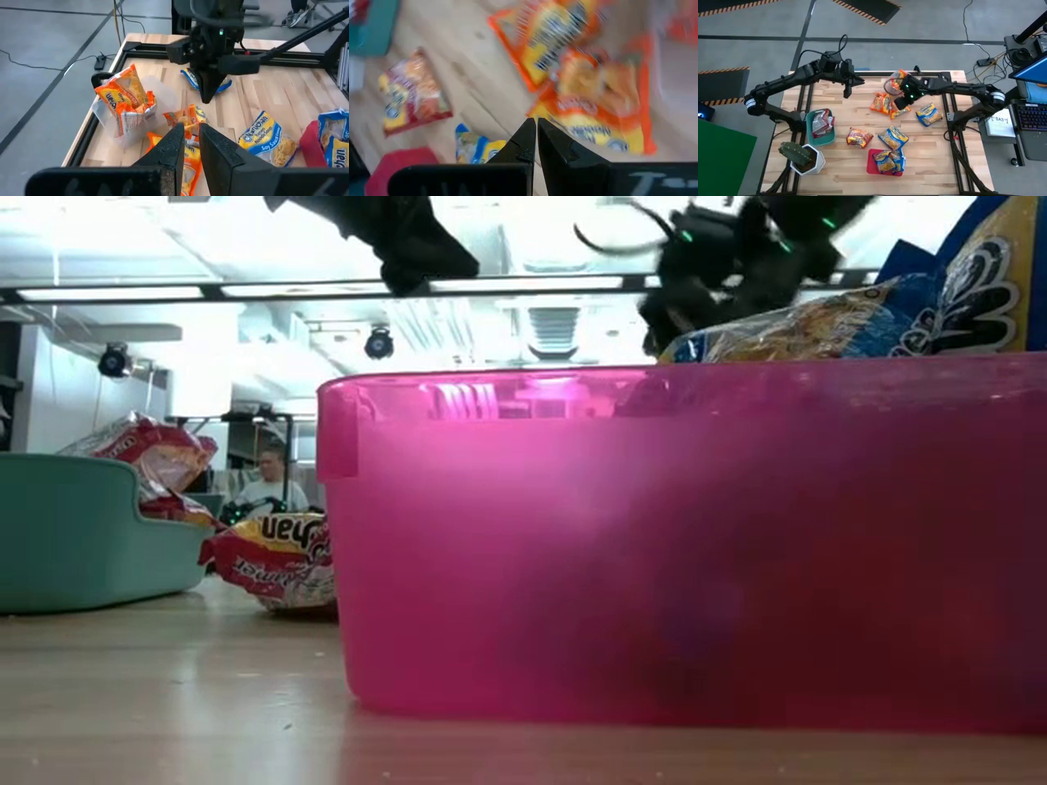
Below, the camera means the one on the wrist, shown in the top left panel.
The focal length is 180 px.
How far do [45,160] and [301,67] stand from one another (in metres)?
1.63

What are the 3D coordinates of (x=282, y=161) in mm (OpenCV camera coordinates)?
(232, 135, 383)

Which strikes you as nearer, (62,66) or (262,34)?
(62,66)

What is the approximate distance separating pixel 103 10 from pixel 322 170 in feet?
11.44

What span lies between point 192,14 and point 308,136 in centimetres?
38.3

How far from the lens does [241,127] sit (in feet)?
1.53

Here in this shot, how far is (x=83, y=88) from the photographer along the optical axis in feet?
5.70

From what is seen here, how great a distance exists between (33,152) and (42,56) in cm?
129.9

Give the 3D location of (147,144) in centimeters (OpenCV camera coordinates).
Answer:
(-7.0, 10.8, 43.1)

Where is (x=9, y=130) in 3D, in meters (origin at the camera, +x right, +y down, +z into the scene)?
(-1.356, 0.250, 1.424)

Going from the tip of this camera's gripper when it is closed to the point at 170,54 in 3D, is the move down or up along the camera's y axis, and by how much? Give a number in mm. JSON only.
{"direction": "up", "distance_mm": 99}

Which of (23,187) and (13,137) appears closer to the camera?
(23,187)

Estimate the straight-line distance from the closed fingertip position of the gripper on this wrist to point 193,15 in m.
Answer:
0.19

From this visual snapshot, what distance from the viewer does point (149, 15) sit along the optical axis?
2808 millimetres

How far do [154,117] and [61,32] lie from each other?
274.5 centimetres

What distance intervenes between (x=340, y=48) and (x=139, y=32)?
7.660 ft

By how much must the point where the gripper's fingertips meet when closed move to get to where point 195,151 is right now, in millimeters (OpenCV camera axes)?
(35, 98, 287)

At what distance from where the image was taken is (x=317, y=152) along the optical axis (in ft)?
1.21

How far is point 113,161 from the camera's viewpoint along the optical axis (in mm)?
401

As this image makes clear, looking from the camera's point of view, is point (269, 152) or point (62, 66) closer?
point (269, 152)

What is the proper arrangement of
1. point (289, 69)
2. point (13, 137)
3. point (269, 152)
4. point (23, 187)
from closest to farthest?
1. point (269, 152)
2. point (289, 69)
3. point (23, 187)
4. point (13, 137)

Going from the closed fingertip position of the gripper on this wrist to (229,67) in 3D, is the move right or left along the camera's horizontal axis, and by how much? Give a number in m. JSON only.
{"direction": "right", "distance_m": 0.069}

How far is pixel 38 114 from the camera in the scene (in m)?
1.53

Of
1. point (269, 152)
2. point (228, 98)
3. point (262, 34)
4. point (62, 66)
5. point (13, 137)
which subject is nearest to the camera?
point (269, 152)

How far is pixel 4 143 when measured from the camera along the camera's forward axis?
53.23 inches

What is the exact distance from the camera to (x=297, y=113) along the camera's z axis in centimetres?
50.0

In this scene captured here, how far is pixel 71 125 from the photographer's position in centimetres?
145.6
